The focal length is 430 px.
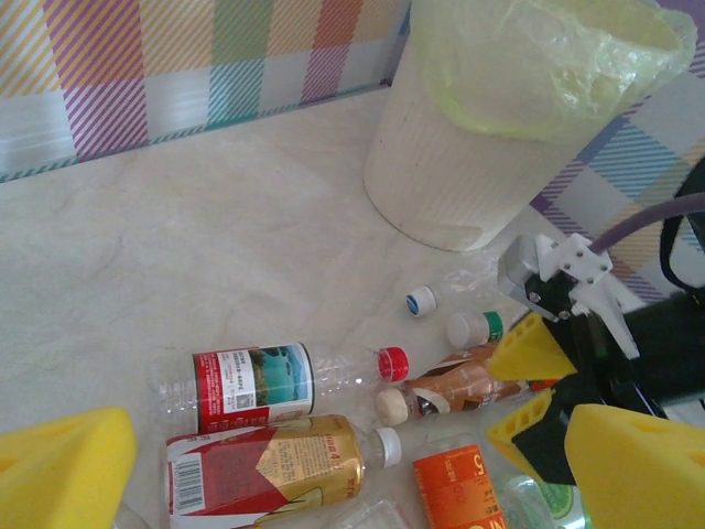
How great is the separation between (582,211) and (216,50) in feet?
2.06

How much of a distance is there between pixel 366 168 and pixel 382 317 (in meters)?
0.23

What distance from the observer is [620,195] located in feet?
2.26

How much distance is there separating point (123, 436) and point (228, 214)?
43.8cm

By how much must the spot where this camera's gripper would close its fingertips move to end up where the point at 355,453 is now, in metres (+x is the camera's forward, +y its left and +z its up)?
(0.228, -0.006, -0.104)

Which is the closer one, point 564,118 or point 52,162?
point 564,118

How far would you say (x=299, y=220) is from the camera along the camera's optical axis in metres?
0.54

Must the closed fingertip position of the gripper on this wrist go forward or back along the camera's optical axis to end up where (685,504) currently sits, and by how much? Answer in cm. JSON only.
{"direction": "back", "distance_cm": 3.0}

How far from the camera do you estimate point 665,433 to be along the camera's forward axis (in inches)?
2.95

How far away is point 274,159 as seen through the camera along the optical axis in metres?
0.59

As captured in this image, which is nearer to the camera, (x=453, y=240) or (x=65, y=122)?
(x=65, y=122)

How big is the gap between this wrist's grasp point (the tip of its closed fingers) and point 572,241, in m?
0.18

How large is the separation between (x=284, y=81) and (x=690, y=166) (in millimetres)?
603

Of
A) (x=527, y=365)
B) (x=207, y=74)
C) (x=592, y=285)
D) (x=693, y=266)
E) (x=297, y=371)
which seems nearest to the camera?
(x=592, y=285)

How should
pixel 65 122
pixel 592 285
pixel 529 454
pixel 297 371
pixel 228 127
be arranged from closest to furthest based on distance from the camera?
pixel 592 285
pixel 529 454
pixel 297 371
pixel 65 122
pixel 228 127

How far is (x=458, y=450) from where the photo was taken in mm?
345

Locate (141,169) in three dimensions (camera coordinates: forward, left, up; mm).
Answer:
(510, 243, 115)

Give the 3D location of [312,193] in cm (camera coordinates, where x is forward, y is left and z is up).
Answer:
(57.2, 4.5, 9.6)

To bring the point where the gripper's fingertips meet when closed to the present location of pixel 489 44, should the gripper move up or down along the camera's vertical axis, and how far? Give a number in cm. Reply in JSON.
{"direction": "up", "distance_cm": 22.4}

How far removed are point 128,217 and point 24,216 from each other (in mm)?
93

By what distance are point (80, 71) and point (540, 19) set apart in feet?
1.43

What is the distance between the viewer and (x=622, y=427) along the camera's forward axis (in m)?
0.08

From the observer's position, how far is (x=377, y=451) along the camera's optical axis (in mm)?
350

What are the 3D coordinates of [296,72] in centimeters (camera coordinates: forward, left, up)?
(65.9, 7.6, 29.6)

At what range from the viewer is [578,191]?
0.73 meters

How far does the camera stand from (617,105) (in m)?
0.38

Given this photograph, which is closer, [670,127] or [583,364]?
[583,364]
